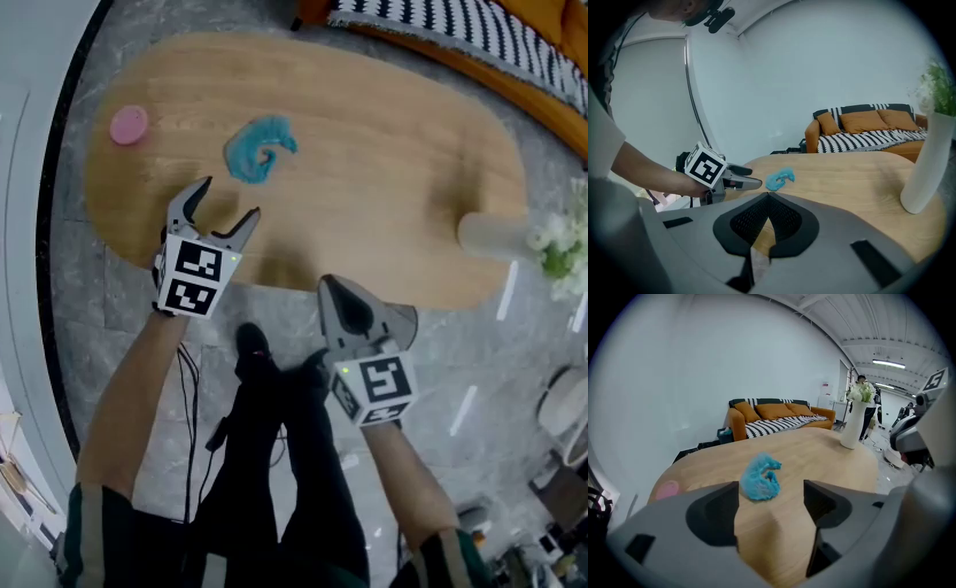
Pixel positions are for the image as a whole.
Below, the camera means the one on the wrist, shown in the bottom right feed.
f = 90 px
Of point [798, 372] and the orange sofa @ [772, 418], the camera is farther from point [798, 372].
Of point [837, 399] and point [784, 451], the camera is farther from point [837, 399].
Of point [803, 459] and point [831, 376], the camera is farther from point [831, 376].
